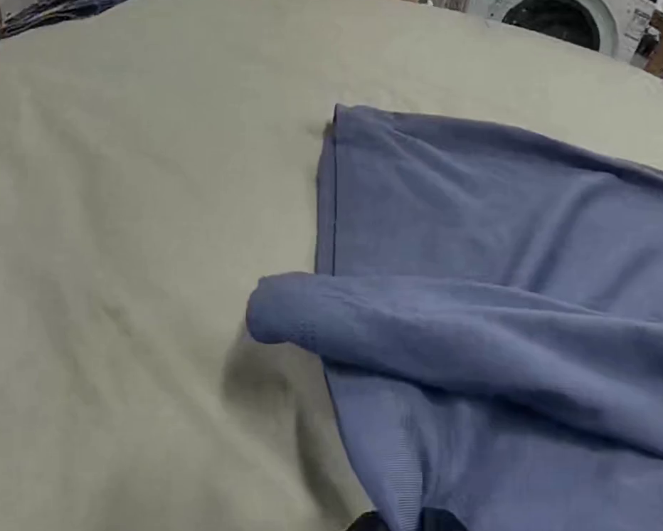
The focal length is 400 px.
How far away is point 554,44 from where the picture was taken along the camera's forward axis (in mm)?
640

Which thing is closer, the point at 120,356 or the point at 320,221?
the point at 120,356

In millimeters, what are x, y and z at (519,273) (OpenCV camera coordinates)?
(93, 2, 188)

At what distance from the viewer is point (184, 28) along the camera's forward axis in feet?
1.506

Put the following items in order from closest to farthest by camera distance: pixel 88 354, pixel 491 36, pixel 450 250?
pixel 88 354
pixel 450 250
pixel 491 36

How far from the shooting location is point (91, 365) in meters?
0.148

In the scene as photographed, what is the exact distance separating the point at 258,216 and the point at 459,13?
0.750 meters

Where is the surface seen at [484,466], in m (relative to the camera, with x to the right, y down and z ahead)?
(0.056, 0.074, 0.129)

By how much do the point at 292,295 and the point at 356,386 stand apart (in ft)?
0.136

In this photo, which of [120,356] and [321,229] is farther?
[321,229]

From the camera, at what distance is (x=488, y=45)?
0.515m

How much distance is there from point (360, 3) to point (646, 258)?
64.5 cm

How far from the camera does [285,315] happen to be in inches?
5.84

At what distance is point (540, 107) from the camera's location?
0.361 m

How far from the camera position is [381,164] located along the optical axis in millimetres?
238

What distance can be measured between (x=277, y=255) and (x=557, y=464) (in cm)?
15.4

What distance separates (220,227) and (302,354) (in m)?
0.084

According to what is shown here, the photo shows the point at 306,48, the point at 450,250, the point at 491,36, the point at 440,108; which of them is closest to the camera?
the point at 450,250

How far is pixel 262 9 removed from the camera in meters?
0.539

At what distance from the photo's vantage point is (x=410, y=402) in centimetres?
14.0

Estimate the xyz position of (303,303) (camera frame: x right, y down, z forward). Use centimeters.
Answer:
(-1.0, 1.4, 14.9)

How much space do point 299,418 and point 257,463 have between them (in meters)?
0.023
